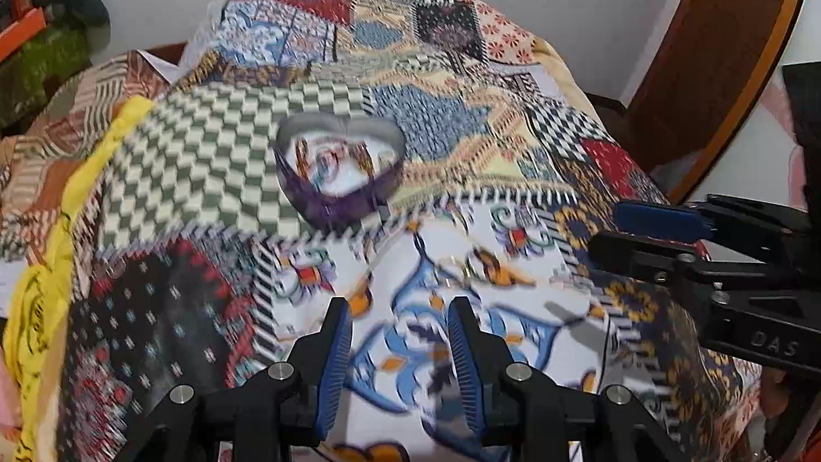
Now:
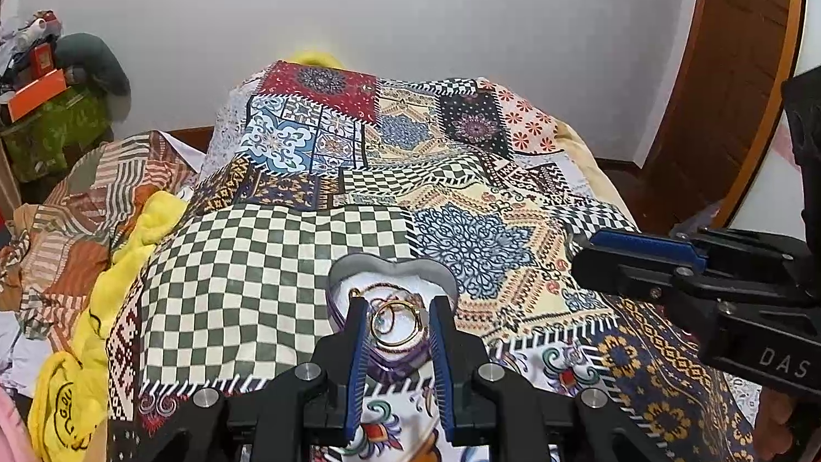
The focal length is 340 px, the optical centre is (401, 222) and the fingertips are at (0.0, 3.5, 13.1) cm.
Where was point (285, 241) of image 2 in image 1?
[243, 110]
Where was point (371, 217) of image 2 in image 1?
[329, 90]
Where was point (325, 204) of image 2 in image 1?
[288, 83]
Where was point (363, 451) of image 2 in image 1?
[295, 295]
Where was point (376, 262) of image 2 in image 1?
[328, 120]
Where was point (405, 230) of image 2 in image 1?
[361, 100]
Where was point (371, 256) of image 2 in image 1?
[323, 116]
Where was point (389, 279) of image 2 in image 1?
[338, 135]
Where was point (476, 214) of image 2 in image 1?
[437, 94]
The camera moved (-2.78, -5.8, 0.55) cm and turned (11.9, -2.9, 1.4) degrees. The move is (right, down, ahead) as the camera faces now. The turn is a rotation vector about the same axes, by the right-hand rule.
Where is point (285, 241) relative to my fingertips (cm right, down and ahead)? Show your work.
In image 1: (243, 110)
Lens distortion: too large to triangulate
Depth by eye ≈ 29.6 cm
Right of the camera ≈ -10.6 cm
Down from the camera ≈ 1.8 cm
Offset = (right, down, depth) - fingertips = (-10.6, 1.8, 29.6) - (0.0, 3.5, 13.1) = (-10.6, -1.7, 16.5) cm
Between the fingers? no
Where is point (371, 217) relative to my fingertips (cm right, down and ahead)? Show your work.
In image 1: (329, 90)
Lens distortion: too large to triangulate
Depth by eye ≈ 33.6 cm
Right of the camera = (x - centre x) * depth / focal length = (371 - 401) * 33.6 / 340 = -3.0 cm
Down from the camera = (y - centre y) * depth / focal length = (217 - 222) * 33.6 / 340 = -0.5 cm
Offset = (right, down, depth) - fingertips = (-3.0, -0.5, 33.6) - (0.0, 3.5, 13.1) = (-3.0, -4.0, 20.5) cm
Between the fingers? no
